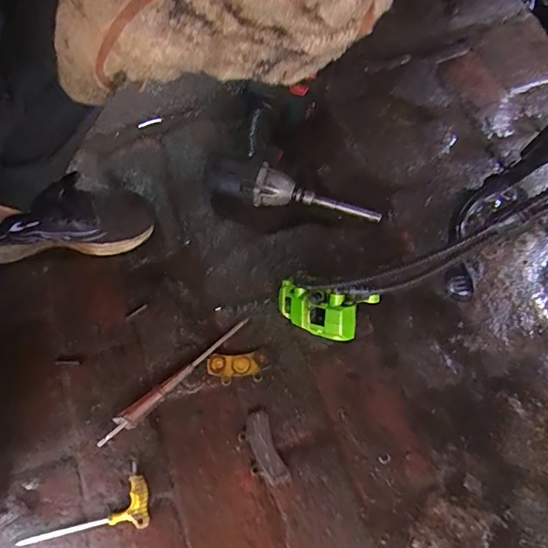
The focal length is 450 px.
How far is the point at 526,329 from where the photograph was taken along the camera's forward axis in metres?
0.593

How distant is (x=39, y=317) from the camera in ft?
2.013

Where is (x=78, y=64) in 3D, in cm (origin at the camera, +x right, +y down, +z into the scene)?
(-9.4, -10.1, 21.7)

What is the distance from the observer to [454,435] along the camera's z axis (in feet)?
1.772

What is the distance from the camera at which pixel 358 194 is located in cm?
74.1

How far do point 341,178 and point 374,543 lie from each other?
522 mm

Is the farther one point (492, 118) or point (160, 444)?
point (492, 118)

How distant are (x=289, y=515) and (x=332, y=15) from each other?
49.9 centimetres

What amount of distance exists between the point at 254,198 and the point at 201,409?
0.298m

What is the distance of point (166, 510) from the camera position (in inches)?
19.98

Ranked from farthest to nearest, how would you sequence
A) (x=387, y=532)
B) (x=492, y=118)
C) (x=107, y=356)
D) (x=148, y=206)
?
(x=492, y=118) → (x=148, y=206) → (x=107, y=356) → (x=387, y=532)

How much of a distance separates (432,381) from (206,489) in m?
0.309

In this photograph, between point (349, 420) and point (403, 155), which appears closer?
point (349, 420)

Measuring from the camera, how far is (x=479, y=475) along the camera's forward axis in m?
0.520

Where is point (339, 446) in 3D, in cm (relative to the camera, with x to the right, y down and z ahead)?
(7.9, 20.8, 53.7)

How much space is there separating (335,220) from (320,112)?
0.201 metres

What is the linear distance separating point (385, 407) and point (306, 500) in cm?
14.5

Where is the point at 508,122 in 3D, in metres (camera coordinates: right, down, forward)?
(0.382, -0.246, 0.722)

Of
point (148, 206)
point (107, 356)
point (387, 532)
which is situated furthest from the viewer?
point (148, 206)

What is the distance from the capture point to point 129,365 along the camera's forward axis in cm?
57.9

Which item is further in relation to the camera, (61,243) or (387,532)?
(61,243)

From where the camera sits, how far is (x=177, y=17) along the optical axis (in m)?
0.179

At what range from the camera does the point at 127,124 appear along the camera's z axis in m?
0.766
